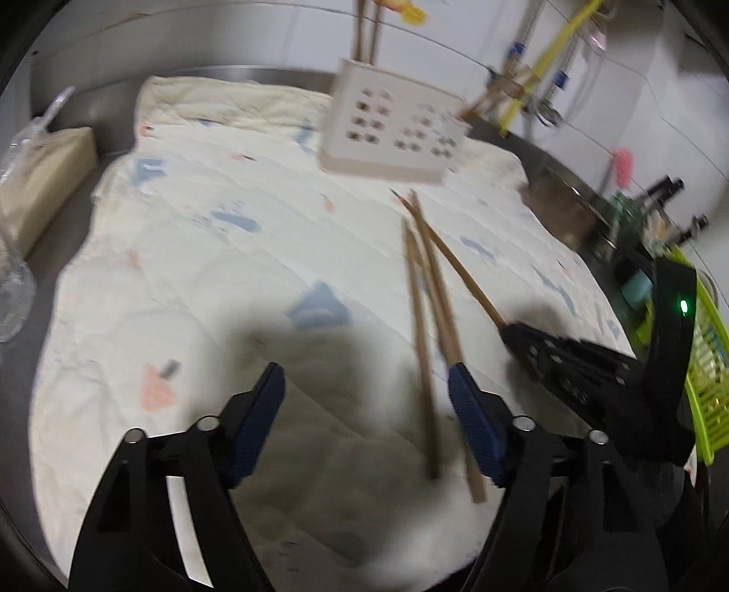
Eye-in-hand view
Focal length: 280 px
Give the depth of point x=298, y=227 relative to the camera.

23.5 cm

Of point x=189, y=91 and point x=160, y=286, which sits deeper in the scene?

point x=189, y=91

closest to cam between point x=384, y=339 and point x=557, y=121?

point x=384, y=339

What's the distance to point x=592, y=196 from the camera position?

46.3 cm

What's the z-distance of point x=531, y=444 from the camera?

6.0 cm

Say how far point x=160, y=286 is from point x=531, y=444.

21.6 cm

